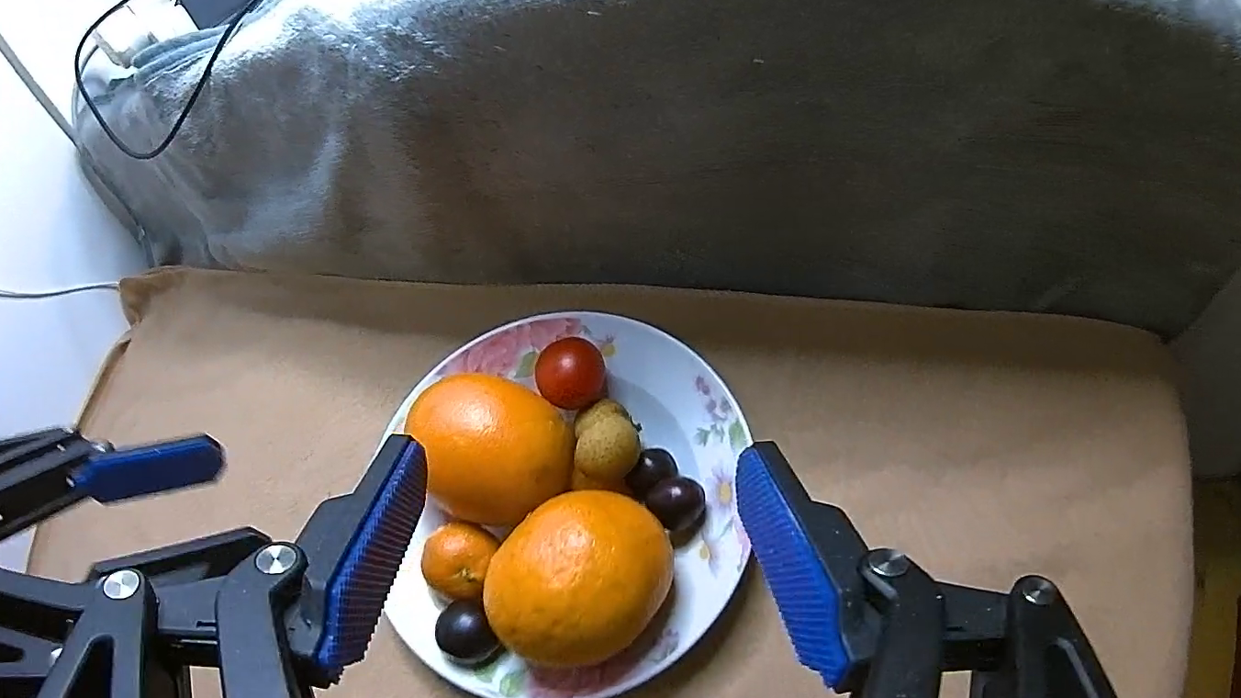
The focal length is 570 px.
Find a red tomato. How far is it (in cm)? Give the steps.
Position in the image: (568, 373)
Edge pixels: (570, 337), (570, 411)
Span in the image = 411 − 337 = 74 px
Real span ≈ 3.3 cm
Distance from the camera = focal length × real span ÷ span in the image = 570 × 3.3 ÷ 74 = 25.4 cm
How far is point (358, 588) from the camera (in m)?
0.073
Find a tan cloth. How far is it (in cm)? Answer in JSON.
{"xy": [938, 413], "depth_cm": 21.4}
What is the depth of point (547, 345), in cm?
25.9
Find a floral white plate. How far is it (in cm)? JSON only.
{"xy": [693, 364], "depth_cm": 24.1}
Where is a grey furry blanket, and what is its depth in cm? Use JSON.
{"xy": [755, 91], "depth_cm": 17.6}
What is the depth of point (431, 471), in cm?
21.9
